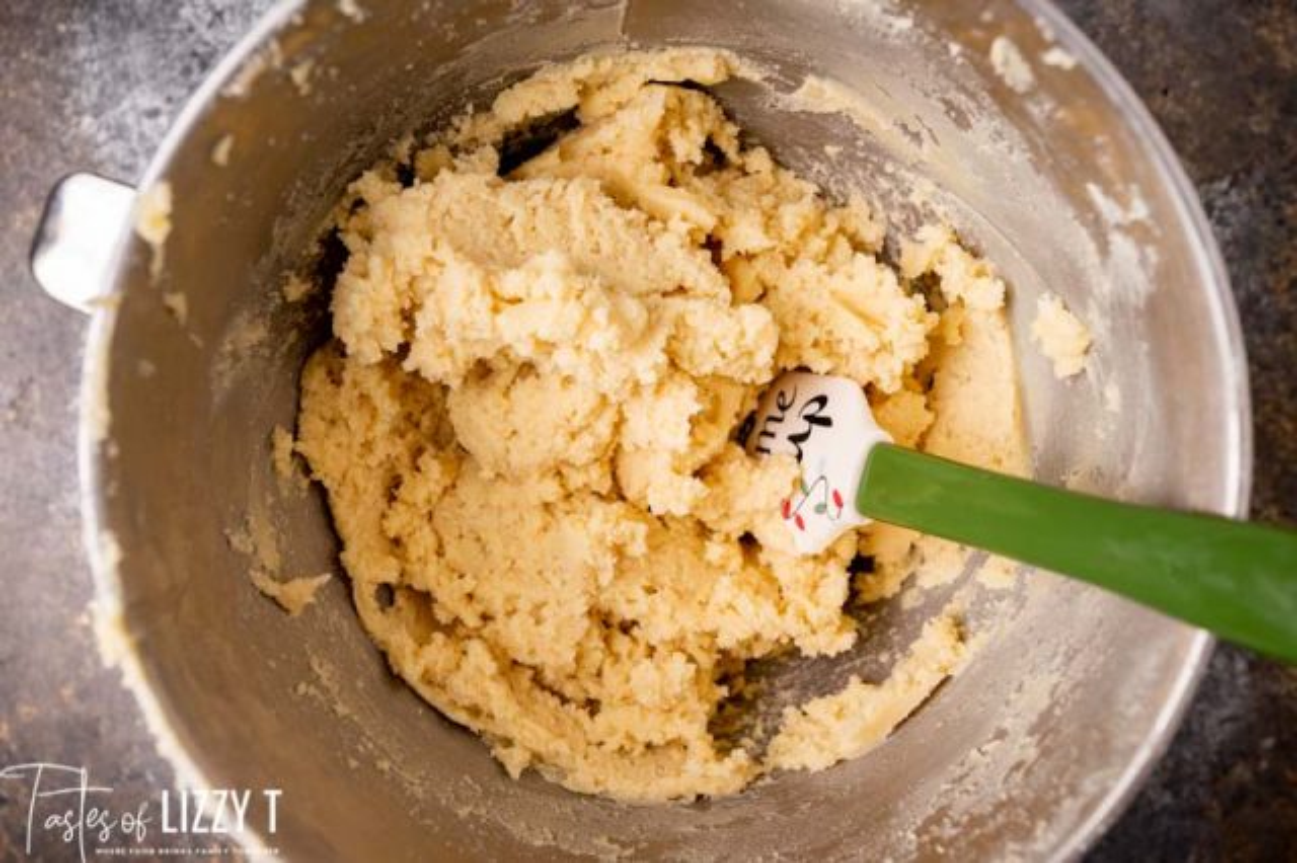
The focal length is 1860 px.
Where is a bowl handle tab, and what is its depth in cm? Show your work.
Location: (82, 238)
Edges: (63, 302), (100, 177)
Size in the image = sqrt((100 - 63)**2 + (302 - 177)**2) = 130 px
Actual size ~ 3.0 cm
Depth = focal length * actual size / size in the image = 1860 * 3.0 / 130 = 42.9 cm
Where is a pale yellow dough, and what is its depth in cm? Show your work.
Location: (625, 428)
Edges: (613, 57), (643, 799)
Size in the image = sqrt((643 - 613)**2 + (799 - 57)**2) = 743 px
Actual size ~ 18.8 cm
Depth = focal length * actual size / size in the image = 1860 * 18.8 / 743 = 47.1 cm
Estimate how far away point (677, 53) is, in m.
0.464
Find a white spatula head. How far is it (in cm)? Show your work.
Location: (817, 450)
Edges: (809, 373), (827, 545)
Size in the image = sqrt((827 - 809)**2 + (545 - 373)**2) = 173 px
Actual size ~ 4.4 cm
Depth = focal length * actual size / size in the image = 1860 * 4.4 / 173 = 47.3 cm
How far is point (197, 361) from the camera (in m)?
0.426
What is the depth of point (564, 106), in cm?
47.2
